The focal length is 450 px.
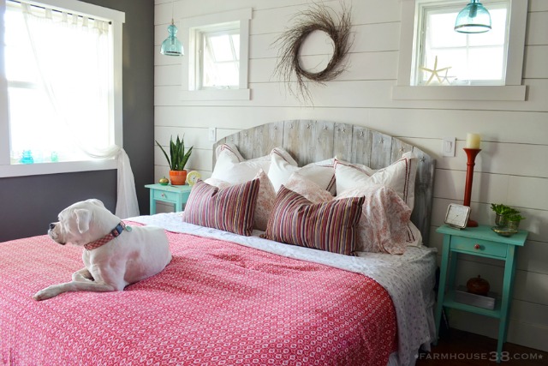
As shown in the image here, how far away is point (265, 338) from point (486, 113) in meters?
1.99

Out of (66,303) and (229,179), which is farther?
(229,179)

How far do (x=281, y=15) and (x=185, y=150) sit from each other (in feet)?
4.85

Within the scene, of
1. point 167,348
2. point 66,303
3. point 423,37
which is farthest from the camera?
point 423,37

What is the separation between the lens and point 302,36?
325cm

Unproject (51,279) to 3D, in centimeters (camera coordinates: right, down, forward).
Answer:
(-90, 39, 184)

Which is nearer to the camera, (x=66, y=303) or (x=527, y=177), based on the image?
(x=66, y=303)

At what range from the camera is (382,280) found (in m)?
2.02

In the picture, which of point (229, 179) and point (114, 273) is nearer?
point (114, 273)

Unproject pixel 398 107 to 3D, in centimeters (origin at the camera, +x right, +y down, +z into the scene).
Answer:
(81, -49, 293)

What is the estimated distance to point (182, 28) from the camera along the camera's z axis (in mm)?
3975

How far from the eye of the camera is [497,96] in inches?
102

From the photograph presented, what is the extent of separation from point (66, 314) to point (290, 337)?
2.51 feet

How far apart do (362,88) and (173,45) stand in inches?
56.5

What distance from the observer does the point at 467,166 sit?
2645mm

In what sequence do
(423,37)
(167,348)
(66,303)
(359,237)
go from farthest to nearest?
(423,37)
(359,237)
(66,303)
(167,348)

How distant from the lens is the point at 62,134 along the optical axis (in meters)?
3.57

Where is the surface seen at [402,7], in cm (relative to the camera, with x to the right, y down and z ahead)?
(81, -111, 286)

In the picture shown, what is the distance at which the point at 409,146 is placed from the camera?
9.35 feet

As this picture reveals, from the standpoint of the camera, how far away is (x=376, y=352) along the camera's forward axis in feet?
5.74

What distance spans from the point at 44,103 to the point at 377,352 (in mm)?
3016

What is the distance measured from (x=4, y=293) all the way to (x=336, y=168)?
1.92 m

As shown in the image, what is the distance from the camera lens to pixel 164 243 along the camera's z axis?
2.05 meters
